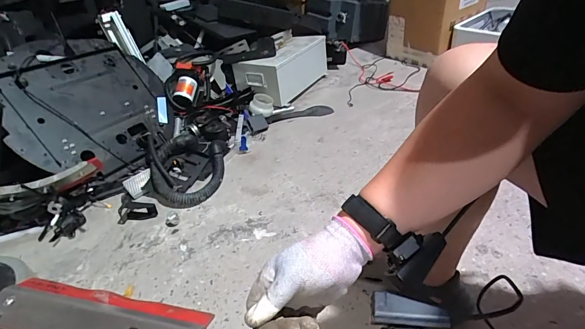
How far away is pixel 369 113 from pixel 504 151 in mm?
1095

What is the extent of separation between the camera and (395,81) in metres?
1.625

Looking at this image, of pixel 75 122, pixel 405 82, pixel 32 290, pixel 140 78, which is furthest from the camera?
pixel 405 82

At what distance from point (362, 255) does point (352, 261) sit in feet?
0.047

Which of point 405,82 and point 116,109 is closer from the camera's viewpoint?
point 116,109

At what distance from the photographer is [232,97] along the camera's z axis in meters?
1.373

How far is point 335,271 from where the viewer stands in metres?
0.362

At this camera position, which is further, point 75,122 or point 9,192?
point 75,122

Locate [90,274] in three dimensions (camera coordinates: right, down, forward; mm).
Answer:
(-527, 287, 916)

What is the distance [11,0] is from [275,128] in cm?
92.4

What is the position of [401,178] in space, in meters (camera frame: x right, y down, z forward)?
(0.115, 0.015, 0.372)

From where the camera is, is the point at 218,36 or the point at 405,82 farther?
the point at 405,82

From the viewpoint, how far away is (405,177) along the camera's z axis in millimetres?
370

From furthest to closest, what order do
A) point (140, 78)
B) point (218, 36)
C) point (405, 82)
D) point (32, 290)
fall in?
1. point (405, 82)
2. point (218, 36)
3. point (140, 78)
4. point (32, 290)

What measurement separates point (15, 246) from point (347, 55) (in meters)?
1.591

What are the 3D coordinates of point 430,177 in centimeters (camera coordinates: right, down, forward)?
(14.4, 1.4, 36.6)

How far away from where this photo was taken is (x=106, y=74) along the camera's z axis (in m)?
1.170

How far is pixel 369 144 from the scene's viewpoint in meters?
1.265

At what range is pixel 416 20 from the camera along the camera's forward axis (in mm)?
1640

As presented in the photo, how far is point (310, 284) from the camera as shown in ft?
1.153

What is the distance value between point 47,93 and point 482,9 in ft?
5.972

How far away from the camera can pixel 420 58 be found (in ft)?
5.568

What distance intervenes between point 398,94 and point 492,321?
101.8 cm
